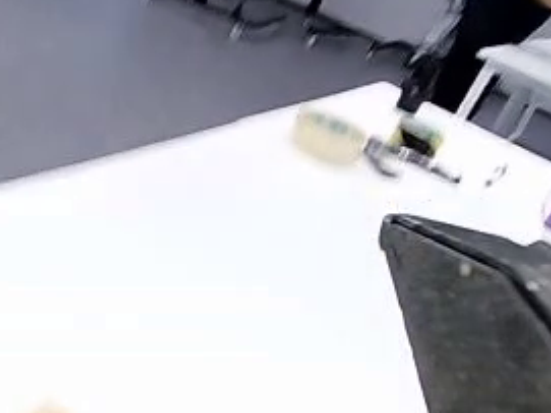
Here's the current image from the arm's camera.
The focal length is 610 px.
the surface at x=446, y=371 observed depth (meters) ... 0.084
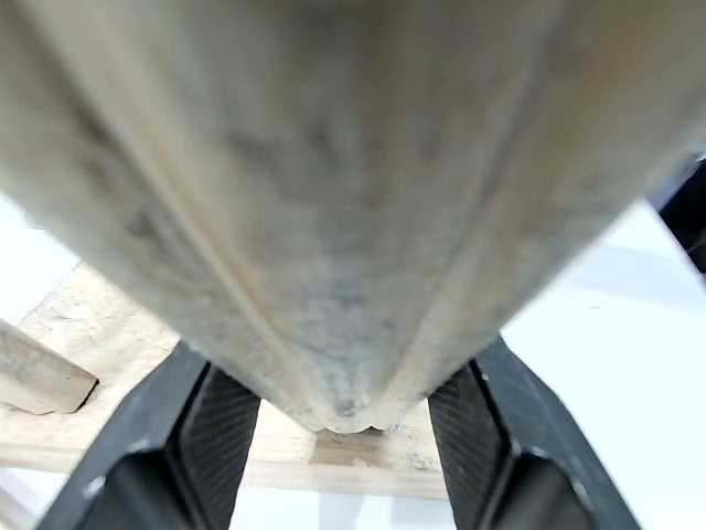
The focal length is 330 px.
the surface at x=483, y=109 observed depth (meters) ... 0.029
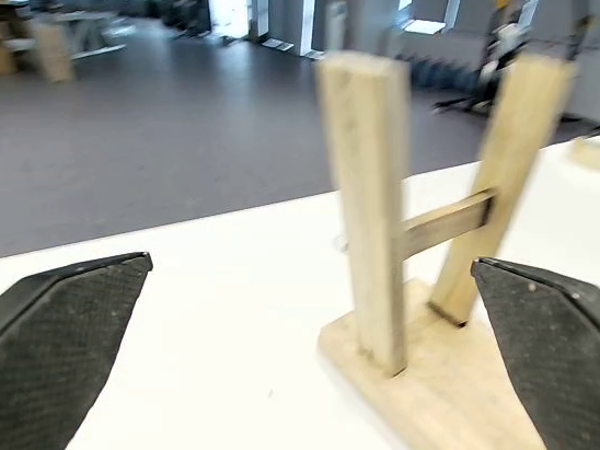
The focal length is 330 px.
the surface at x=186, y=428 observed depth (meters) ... 0.227
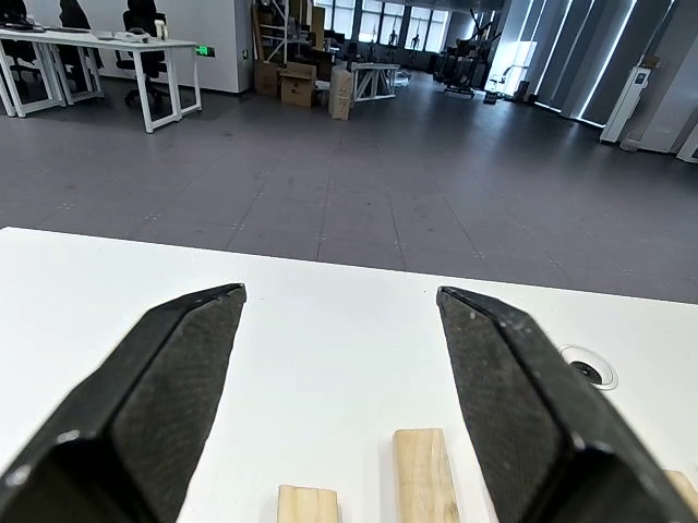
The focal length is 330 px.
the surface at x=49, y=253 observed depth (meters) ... 0.380
